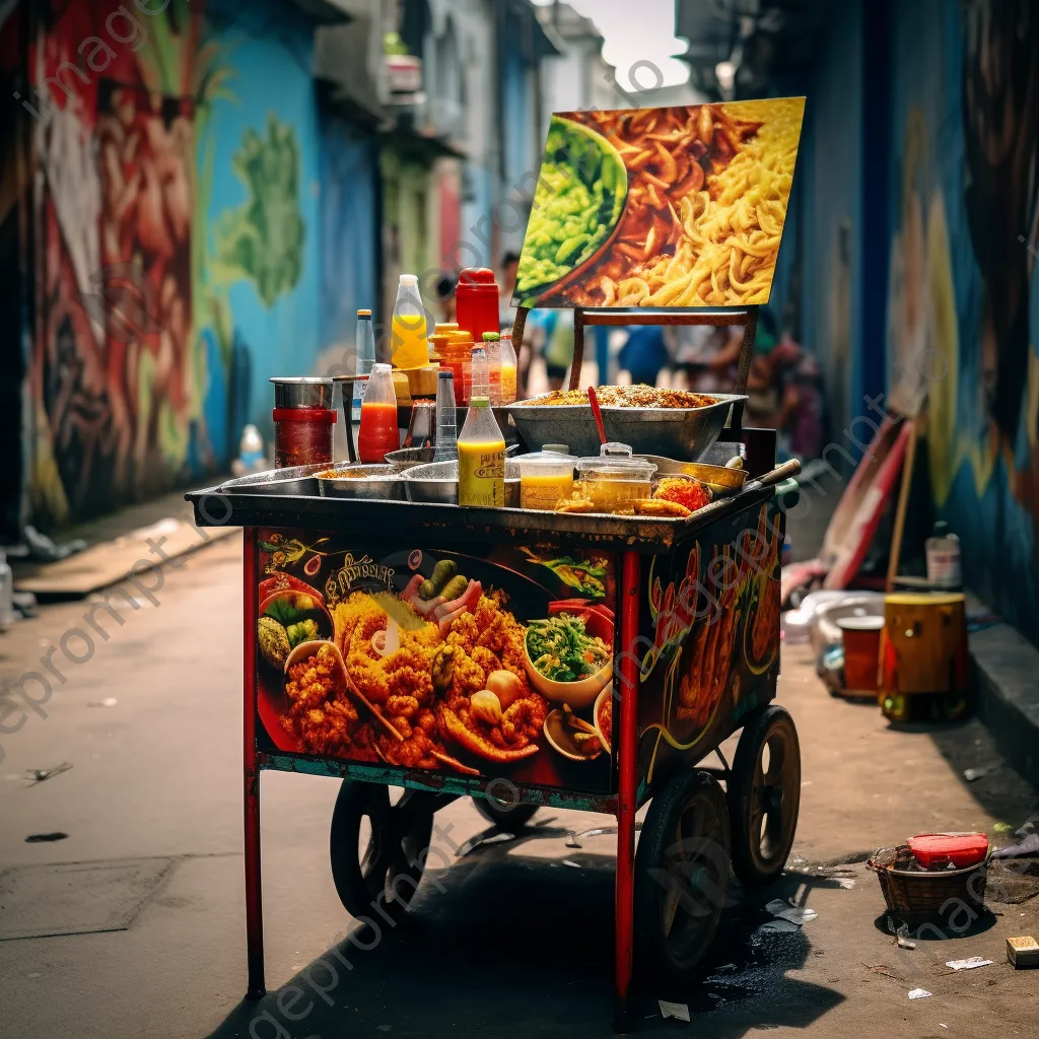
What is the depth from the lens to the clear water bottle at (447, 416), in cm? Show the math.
Edges: (445, 370), (445, 460)
Physical size across the line of sight ~ 27.6 cm
Apparent size = 460 - 370 = 90 px
Focal length ~ 1460 px
Distance from the camera = focal length * physical size / apparent size = 1460 * 27.6 / 90 = 447.7 cm
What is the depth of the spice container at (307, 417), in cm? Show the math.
Edges: (302, 377), (302, 465)
Physical size across the line of sight ~ 26.8 cm
Apparent size = 465 - 377 = 88 px
Distance from the camera = focal length * physical size / apparent size = 1460 * 26.8 / 88 = 444.6 cm
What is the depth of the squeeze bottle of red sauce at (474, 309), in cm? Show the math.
Edges: (476, 267), (477, 342)
Physical size across the line of sight ~ 25.0 cm
Apparent size = sqrt((477 - 476)**2 + (342 - 267)**2) = 75 px
Distance from the camera = focal length * physical size / apparent size = 1460 * 25.0 / 75 = 486.7 cm
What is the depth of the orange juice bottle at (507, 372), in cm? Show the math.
Edges: (508, 333), (509, 403)
Physical size across the line of sight ~ 23.5 cm
Apparent size = sqrt((509 - 508)**2 + (403 - 333)**2) = 70 px
Distance from the camera = focal length * physical size / apparent size = 1460 * 23.5 / 70 = 490.1 cm
